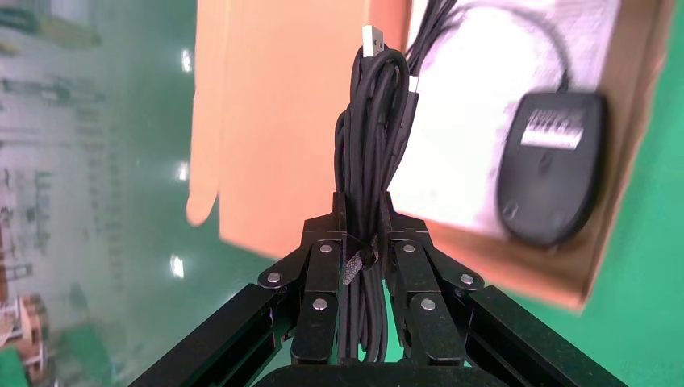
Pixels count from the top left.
**Is pixel column 460, row 93 more distant from the camera than 10 centimeters?**
Yes.

**how far is pixel column 363, row 123 from pixel column 632, row 47 in real life**
18.0 centimeters.

**depth of pixel column 394, row 224**
13.9 centimeters.

**Which one is closer up, pixel column 644, row 243 or pixel column 363, row 123?**
Pixel column 363, row 123.

